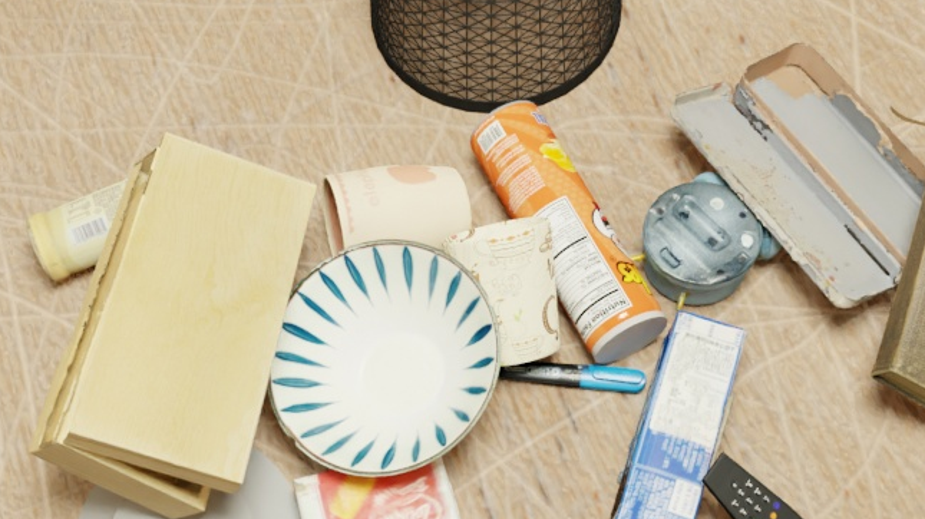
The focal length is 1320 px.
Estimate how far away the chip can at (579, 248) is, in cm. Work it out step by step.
Opposite edges: (496, 108), (637, 350)
Real size parallel to the image plane ≈ 21.7 cm
Size in the image = √((637 - 496)² + (350 - 108)²) = 280 px
Depth = focal length × real size / size in the image = 1320 × 21.7 / 280 = 102.3 cm
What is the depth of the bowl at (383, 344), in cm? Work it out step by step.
Opposite edges: (387, 240), (387, 477)
Real size parallel to the image plane ≈ 17.5 cm
Size in the image = 477 - 240 = 237 px
Depth = focal length × real size / size in the image = 1320 × 17.5 / 237 = 97.5 cm
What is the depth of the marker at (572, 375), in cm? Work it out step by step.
Opposite edges: (502, 367), (647, 383)
Real size parallel to the image plane ≈ 11.1 cm
Size in the image = √((647 - 502)² + (383 - 367)²) = 146 px
Depth = focal length × real size / size in the image = 1320 × 11.1 / 146 = 100.4 cm
